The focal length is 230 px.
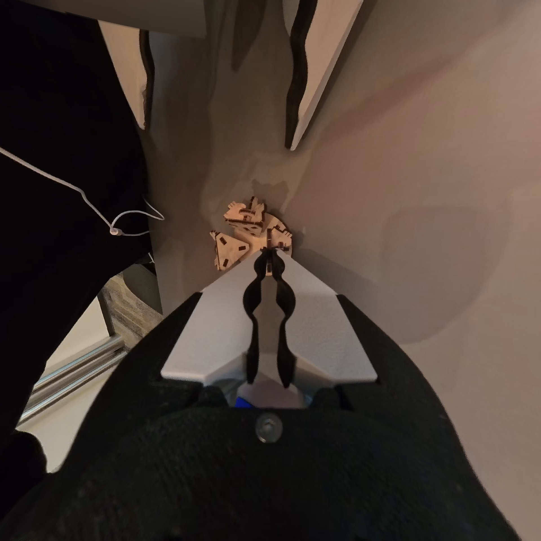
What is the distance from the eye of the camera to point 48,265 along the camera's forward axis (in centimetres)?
19.3

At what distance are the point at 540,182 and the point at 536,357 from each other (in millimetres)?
90

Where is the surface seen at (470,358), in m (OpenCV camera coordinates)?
(0.121, 0.053, 0.137)

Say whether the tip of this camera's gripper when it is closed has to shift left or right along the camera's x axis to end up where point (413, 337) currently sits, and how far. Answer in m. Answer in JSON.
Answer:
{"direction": "right", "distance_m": 0.095}

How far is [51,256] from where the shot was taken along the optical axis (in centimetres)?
19.6

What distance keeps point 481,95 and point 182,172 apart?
0.690 feet

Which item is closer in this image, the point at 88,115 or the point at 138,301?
the point at 88,115

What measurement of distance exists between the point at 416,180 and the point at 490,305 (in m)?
0.078

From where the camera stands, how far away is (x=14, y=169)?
16.8 cm

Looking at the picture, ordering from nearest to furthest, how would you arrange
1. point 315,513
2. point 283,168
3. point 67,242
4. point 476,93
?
point 315,513 < point 476,93 < point 283,168 < point 67,242

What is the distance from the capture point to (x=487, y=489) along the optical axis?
0.520 ft

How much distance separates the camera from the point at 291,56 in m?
0.133

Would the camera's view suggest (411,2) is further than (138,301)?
No

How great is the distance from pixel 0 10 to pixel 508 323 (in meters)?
0.364

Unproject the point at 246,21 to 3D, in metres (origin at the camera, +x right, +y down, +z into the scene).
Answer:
(-0.015, -0.153, 0.140)

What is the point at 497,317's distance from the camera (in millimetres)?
123

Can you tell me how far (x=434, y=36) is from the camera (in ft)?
0.330

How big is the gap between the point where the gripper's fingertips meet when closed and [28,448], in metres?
0.274

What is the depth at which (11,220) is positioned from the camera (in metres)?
0.169

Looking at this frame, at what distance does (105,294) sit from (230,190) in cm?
288.7

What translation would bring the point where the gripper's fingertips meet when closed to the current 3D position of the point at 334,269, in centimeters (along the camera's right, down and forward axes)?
(4.6, 1.4, 1.2)

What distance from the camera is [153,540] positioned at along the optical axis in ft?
0.119

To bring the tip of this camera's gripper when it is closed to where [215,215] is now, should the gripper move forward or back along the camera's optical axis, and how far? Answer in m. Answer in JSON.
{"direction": "forward", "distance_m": 0.058}

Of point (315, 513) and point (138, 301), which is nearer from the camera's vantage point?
point (315, 513)

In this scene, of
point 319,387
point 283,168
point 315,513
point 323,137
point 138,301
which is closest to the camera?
point 315,513

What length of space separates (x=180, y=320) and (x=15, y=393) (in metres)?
0.181

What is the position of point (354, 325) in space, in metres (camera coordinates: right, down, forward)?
(0.030, 0.019, 0.080)
